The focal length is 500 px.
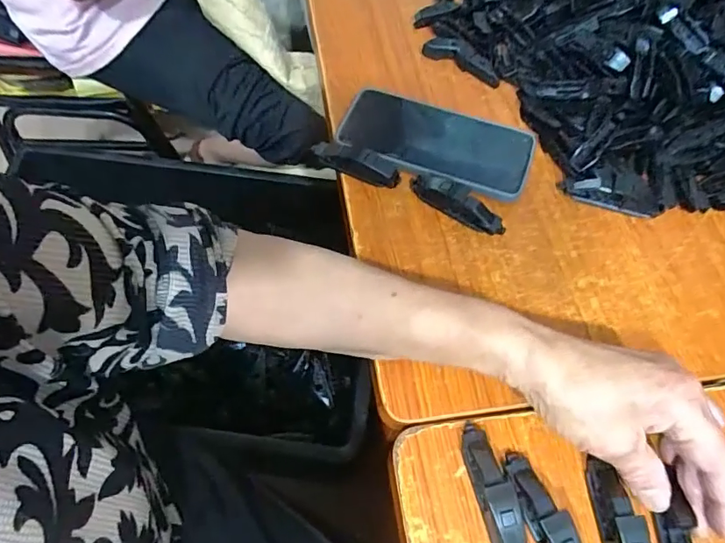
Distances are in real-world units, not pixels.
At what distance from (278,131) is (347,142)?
1.196ft

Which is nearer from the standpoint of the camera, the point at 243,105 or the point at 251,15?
the point at 251,15

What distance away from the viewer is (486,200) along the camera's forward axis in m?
0.418

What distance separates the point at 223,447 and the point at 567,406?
0.441 metres

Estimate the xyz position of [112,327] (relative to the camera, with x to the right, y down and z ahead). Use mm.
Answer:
(-130, 29, 256)

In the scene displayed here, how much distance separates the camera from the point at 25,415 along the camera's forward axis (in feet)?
0.693

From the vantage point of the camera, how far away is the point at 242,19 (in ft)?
2.134

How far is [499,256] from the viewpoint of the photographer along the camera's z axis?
15.84 inches

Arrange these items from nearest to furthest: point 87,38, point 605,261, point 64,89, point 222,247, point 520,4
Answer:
point 222,247
point 605,261
point 520,4
point 87,38
point 64,89

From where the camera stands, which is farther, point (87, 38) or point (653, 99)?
point (87, 38)

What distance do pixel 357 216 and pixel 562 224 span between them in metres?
0.170

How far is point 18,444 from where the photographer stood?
208mm

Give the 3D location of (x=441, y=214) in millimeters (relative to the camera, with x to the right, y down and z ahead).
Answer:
(65, -47, 419)

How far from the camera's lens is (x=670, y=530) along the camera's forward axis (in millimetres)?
309

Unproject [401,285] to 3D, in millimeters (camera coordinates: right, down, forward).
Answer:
(24, 9, 322)

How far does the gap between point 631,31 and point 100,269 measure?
481mm

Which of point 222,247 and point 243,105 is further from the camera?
point 243,105

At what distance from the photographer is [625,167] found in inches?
17.29

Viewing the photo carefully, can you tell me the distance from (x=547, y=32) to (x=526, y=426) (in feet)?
1.249

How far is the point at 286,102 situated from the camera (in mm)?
756

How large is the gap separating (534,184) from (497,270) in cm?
9.6

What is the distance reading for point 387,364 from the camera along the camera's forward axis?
0.348 m

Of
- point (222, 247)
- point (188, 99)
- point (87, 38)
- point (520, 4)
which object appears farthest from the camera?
point (188, 99)
